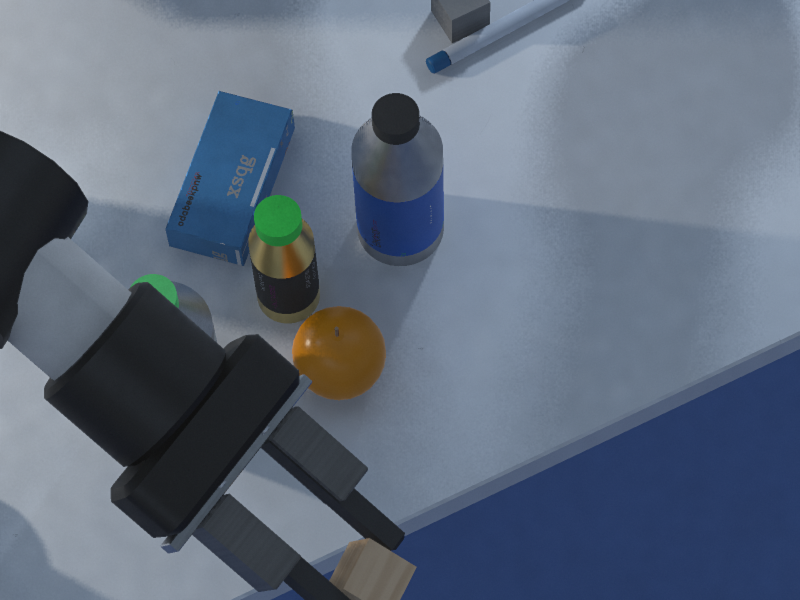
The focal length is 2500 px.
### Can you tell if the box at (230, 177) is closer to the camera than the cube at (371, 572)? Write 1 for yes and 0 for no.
0

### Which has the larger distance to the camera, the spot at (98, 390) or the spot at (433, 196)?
spot at (433, 196)

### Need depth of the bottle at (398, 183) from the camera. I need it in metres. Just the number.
1.59

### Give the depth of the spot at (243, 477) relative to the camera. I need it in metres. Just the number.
1.63

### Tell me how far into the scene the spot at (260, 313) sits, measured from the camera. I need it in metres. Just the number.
1.68

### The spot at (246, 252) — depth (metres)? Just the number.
1.69

